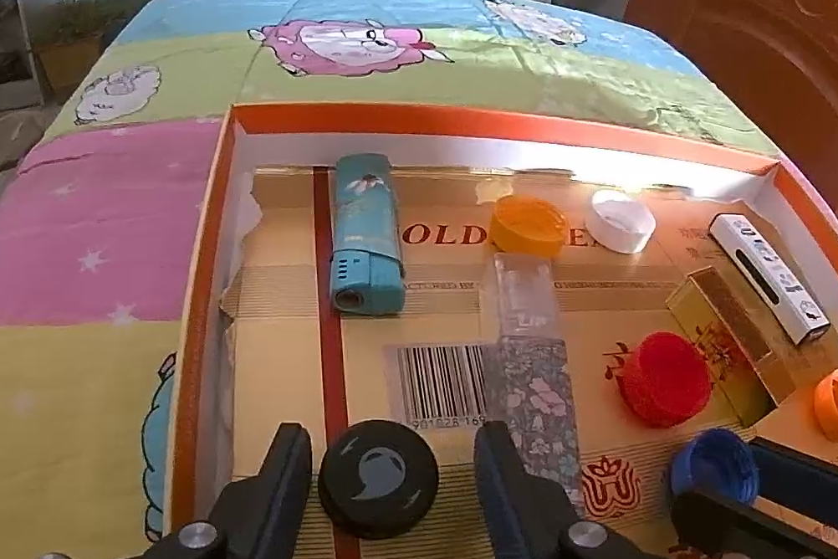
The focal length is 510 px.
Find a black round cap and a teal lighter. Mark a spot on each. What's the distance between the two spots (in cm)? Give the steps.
Black round cap: at (380, 472), depth ≈ 11.8 cm
Teal lighter: at (366, 249), depth ≈ 16.1 cm
Gap across the image ≈ 5.7 cm
Depth gap = 16.1 − 11.8 = 4.3 cm
Distance = √(gap across the image² + depth gap²) = √(5.7² + 4.3²) = 7.1 cm
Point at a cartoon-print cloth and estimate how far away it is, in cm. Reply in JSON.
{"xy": [32, 445], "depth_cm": 12.0}
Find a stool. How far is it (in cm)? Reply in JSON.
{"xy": [8, 135], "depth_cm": 81.6}
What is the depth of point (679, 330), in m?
0.17
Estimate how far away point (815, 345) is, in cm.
18.3
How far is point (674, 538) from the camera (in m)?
0.13
